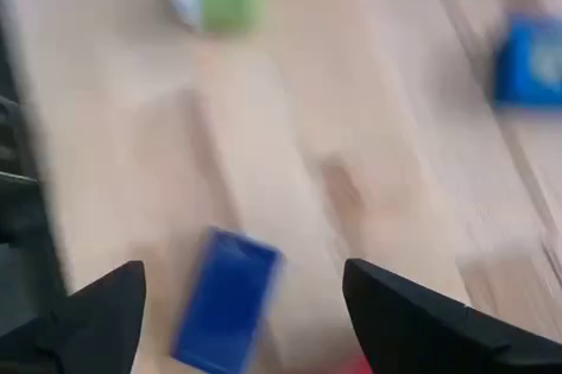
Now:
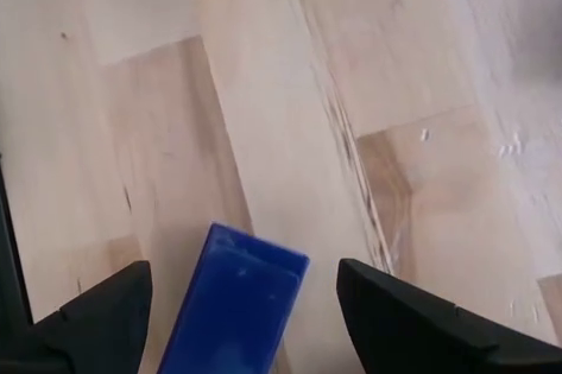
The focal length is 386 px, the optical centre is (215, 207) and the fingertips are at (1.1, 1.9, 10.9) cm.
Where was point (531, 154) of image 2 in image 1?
[448, 172]
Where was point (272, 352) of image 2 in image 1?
[256, 324]
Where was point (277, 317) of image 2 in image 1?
[258, 298]
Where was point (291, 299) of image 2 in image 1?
[270, 284]
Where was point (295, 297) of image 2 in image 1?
[274, 282]
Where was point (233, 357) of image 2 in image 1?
[230, 329]
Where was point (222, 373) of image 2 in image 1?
[224, 341]
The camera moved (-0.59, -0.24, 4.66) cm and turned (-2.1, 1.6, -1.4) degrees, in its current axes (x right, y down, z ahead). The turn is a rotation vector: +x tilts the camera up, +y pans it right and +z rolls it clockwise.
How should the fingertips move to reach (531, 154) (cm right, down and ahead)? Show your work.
In image 1: (448, 172)
Lens distortion: small
With the camera's turn undone = (448, 172) rotated by (2.1, -1.6, 1.4) degrees = (435, 164)
Parallax in x = 435 - 531 = -96 px
Pixels from centre = 435 - 215 = 220 px
Depth = (focal length * move right - pixels from centre * move ahead) / parallax = (386 * (-0.59) - 220 * 4.66) / (-96) = (-227.74 - 1025.2) / (-96) = -1252.94 / (-96) = 13.1 cm
Right of the camera ~ 10.9 cm
Down from the camera ~ -1.8 cm
Offset = (right, down, depth) - fingertips = (10.9, -1.8, 13.1) - (1.1, 1.9, 10.9) = (9.8, -3.7, 2.2) cm
Between the fingers? no
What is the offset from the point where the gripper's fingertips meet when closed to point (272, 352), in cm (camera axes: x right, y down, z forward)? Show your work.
In image 1: (256, 324)
Lens distortion: small
With the camera's turn undone = (256, 324) rotated by (2.1, -1.6, 1.4) degrees = (242, 309)
Parallax in y = 309 - 352 = -43 px
Pixels from centre = 309 - 207 = 102 px
Depth = (focal length * move down - pixels from centre * move ahead) / parallax = (386 * (-0.24) - 102 * 4.66) / (-43) = (-92.64 - 475.32) / (-43) = -567.96 / (-43) = 13.2 cm
Right of the camera = (x - centre x) * depth / focal length = (272 - 215) * 13.2 / 386 = 1.9 cm
Down from the camera = (y - centre y) * depth / focal length = (352 - 207) * 13.2 / 386 = 5.0 cm
Offset = (right, down, depth) - fingertips = (1.9, 5.0, 13.2) - (1.1, 1.9, 10.9) = (0.8, 3.1, 2.3) cm
Between the fingers? no
